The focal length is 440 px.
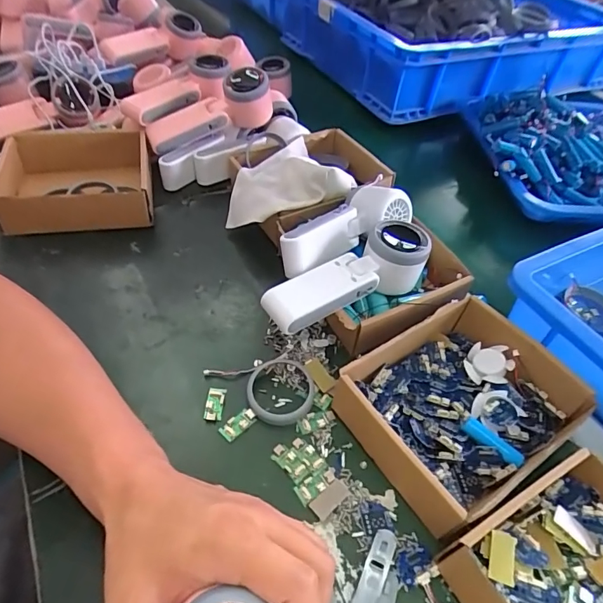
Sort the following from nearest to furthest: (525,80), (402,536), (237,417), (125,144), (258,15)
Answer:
(402,536), (237,417), (125,144), (525,80), (258,15)

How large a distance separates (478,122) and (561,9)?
348 mm

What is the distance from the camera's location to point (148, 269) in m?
0.491

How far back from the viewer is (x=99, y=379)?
333 mm

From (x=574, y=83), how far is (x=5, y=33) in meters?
1.089

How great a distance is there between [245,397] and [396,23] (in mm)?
667

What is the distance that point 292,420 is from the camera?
0.375m

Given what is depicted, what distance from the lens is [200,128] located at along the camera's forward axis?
1.822 feet

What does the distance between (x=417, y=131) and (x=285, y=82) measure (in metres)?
0.231

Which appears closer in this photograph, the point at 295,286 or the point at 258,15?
the point at 295,286

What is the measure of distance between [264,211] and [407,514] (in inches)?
12.46

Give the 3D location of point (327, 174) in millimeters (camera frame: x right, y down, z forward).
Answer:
(28, -136, 476)

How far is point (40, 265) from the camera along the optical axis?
464 millimetres

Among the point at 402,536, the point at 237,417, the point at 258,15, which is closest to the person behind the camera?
the point at 402,536

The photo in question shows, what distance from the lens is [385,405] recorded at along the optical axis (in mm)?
378

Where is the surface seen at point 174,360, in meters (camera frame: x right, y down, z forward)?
(-0.119, 0.055, 0.412)

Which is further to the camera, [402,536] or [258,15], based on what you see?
[258,15]

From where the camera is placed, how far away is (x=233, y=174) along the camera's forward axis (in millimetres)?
565

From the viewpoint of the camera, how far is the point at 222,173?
56.5cm

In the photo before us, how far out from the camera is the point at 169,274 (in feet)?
1.607

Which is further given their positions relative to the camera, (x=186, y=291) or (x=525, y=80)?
(x=525, y=80)

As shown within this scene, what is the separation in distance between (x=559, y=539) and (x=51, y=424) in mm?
351

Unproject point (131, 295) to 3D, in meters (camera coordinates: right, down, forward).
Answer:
(-0.178, -0.006, 0.462)
